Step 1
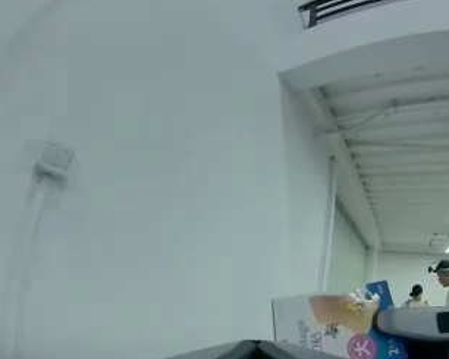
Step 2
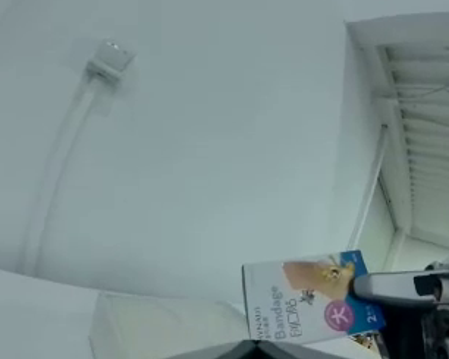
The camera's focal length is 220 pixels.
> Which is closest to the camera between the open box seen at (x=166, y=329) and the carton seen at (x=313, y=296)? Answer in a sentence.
The carton is in front.
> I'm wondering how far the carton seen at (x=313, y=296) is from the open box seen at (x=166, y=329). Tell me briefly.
~199 mm
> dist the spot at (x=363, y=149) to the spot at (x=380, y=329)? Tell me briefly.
Roughly 1744 mm in a straight line.
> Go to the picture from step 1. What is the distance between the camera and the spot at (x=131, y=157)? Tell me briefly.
Approximately 682 mm.
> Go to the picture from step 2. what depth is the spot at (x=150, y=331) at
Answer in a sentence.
I'd estimate 230 mm.
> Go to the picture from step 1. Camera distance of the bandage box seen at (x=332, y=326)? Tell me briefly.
Roughly 180 mm from the viewpoint.
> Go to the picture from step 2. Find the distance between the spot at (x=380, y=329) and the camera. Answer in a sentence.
It's 153 mm away.
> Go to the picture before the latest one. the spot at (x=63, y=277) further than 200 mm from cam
Yes
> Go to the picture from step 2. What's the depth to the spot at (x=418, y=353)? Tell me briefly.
131 mm.
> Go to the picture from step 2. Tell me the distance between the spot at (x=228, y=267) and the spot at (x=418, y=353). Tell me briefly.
About 702 mm.
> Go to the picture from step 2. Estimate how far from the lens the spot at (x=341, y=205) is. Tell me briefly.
Looks like 1410 mm.
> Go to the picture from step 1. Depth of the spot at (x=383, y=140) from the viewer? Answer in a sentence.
The spot at (x=383, y=140) sits about 2002 mm away.
